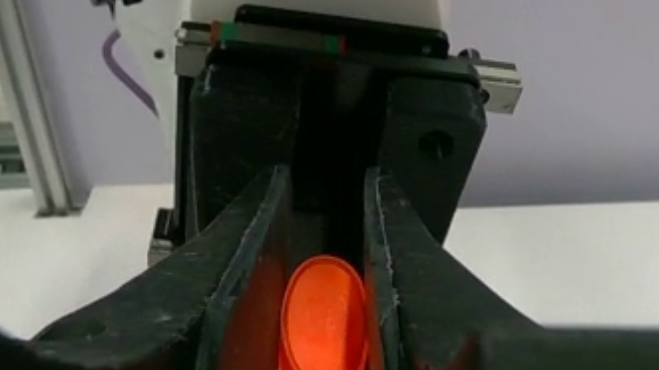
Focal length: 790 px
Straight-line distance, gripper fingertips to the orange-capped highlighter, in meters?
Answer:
0.03
